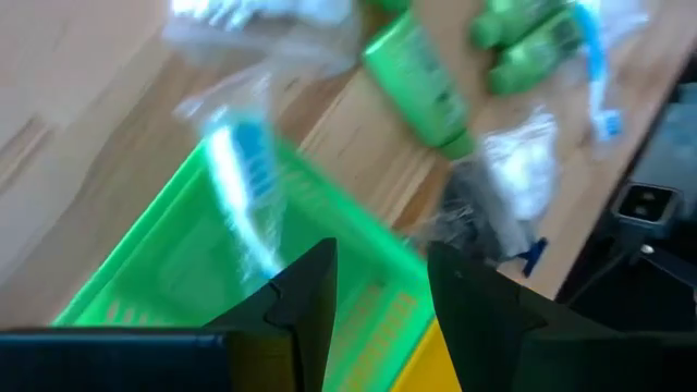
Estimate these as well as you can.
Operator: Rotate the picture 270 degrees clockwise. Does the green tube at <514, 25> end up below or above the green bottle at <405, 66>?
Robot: above
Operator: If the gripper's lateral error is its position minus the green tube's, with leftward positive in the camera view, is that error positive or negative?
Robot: positive
